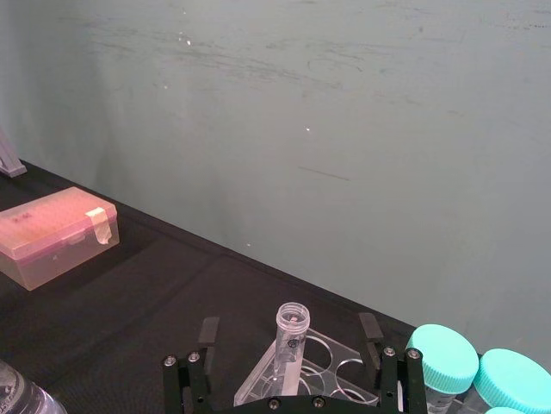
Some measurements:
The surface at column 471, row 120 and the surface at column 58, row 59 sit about 1096 mm from each other.
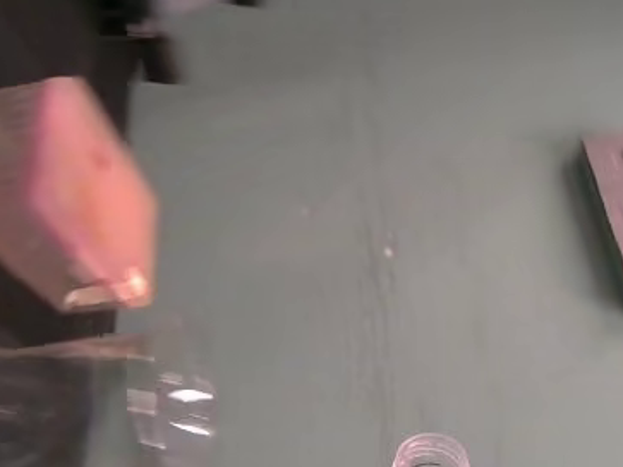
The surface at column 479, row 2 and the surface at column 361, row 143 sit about 331 mm from each other.
